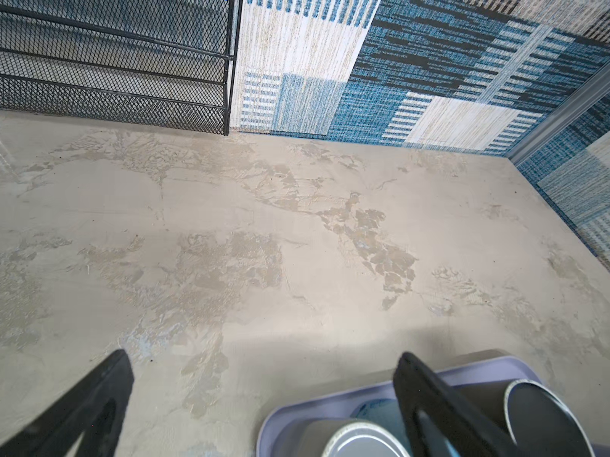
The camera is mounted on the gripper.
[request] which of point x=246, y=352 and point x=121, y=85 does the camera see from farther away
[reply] point x=121, y=85
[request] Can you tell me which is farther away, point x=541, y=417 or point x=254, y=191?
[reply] point x=254, y=191
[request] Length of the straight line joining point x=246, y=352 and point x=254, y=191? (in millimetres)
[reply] 231 mm
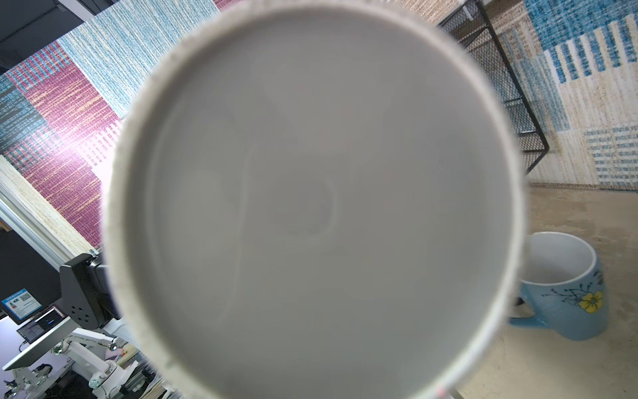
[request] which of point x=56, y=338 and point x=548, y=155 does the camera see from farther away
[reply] point x=56, y=338
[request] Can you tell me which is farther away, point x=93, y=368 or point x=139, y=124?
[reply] point x=93, y=368
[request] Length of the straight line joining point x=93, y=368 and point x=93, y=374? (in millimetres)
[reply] 29 mm
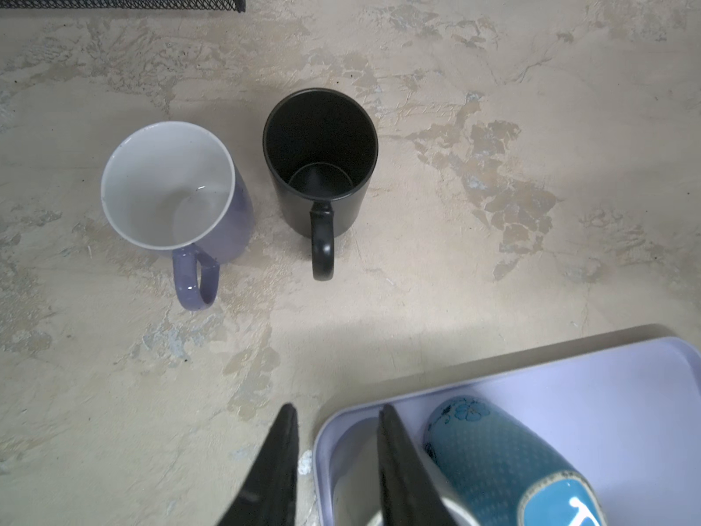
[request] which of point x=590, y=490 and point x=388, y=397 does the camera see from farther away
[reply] point x=388, y=397
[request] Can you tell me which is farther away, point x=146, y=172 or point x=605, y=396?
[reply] point x=605, y=396
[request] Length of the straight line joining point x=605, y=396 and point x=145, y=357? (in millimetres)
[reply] 419 mm
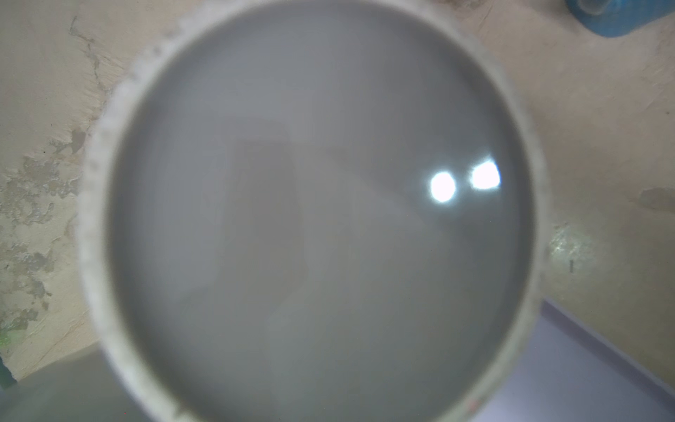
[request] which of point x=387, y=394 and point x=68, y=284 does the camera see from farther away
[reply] point x=68, y=284
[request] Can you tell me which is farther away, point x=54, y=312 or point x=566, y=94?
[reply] point x=54, y=312
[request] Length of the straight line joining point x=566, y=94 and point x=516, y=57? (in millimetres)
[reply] 38 mm
